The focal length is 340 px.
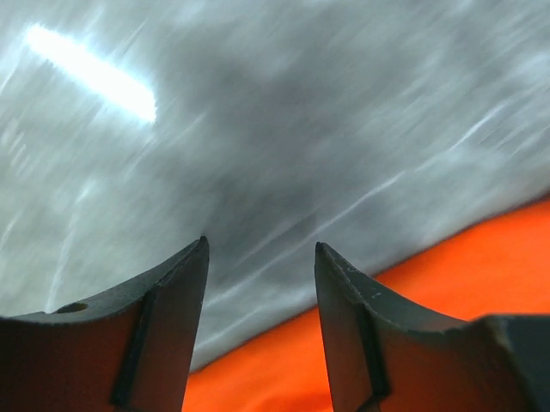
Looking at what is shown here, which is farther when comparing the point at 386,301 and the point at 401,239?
the point at 401,239

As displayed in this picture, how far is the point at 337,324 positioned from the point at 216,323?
98mm

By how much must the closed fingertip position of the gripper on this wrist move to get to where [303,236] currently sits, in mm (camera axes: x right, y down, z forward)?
(20, -5, 6)

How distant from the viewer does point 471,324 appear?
3.8cm

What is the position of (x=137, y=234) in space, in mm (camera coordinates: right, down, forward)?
(-59, 12, 145)

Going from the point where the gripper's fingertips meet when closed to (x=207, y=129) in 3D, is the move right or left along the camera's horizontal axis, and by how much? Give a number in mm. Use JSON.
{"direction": "left", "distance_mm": 19}

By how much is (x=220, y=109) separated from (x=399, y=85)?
0.067 meters

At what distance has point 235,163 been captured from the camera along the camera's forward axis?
13.4 cm

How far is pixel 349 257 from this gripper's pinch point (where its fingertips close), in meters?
0.046

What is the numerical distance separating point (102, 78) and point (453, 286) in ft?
0.620

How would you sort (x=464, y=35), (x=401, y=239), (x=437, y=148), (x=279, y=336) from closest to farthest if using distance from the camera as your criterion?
(x=464, y=35) < (x=437, y=148) < (x=401, y=239) < (x=279, y=336)

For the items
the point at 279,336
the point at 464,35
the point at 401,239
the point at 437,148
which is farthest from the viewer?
the point at 279,336

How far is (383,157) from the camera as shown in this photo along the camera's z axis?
13.9 centimetres

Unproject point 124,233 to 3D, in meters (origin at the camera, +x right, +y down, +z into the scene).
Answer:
(-0.064, 0.011, 0.144)

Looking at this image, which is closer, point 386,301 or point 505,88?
point 386,301

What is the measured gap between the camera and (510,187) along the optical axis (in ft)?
0.504

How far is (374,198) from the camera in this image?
0.149m

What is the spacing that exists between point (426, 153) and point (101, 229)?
141 mm

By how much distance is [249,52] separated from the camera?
0.373 feet

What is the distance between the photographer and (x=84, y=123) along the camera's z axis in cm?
11.9

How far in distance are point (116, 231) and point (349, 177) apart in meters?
0.102

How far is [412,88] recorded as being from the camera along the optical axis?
4.94 inches

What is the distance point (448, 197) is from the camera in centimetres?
15.3

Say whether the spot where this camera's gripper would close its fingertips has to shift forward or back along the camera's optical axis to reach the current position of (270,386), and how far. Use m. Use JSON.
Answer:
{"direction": "forward", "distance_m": 0.050}

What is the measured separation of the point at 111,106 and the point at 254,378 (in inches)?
6.43

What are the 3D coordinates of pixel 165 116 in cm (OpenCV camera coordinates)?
(-3.9, -3.3, 12.1)
